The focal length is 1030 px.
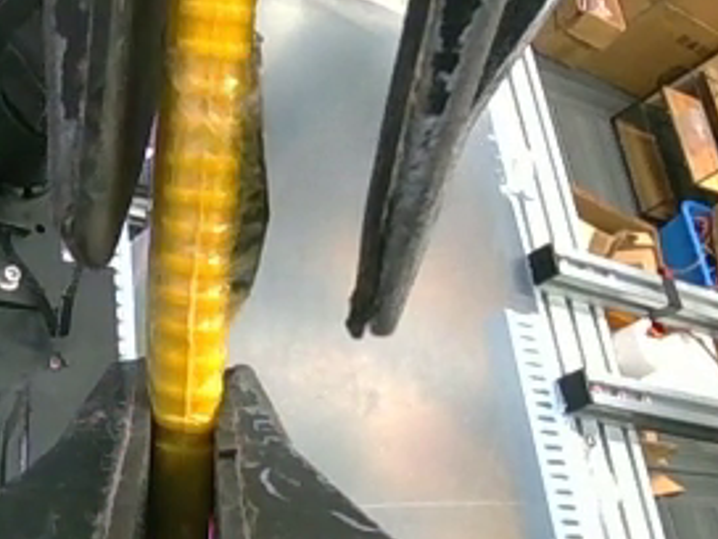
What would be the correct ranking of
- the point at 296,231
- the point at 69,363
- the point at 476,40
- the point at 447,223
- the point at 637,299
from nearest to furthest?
the point at 476,40 < the point at 69,363 < the point at 296,231 < the point at 447,223 < the point at 637,299

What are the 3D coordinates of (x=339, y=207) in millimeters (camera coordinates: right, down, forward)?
(-17, -46, 768)

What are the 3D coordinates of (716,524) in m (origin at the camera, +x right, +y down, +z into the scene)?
(0.804, 0.582, 2.514)

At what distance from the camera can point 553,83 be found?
2.930 meters

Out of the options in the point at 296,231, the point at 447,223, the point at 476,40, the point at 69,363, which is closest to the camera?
the point at 476,40

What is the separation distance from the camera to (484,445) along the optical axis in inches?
29.89

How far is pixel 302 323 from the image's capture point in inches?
27.30

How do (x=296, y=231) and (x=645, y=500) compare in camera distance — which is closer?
(x=296, y=231)

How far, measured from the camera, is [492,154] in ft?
3.054

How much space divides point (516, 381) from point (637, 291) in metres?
0.191

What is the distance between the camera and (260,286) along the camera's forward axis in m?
0.682

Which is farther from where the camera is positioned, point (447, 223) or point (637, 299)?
point (637, 299)

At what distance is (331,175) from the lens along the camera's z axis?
778 millimetres

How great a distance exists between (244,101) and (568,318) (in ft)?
2.632

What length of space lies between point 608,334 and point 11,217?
54.4 centimetres

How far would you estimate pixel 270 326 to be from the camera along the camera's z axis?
2.210 ft

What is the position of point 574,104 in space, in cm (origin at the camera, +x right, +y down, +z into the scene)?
(57.9, -45.5, 295.3)

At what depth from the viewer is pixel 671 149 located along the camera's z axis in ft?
9.648

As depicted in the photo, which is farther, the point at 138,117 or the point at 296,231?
the point at 296,231

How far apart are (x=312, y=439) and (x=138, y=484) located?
56.1 centimetres

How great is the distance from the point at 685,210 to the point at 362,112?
2083mm

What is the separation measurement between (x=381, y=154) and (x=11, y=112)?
0.460 m

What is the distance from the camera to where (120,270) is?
0.610 metres
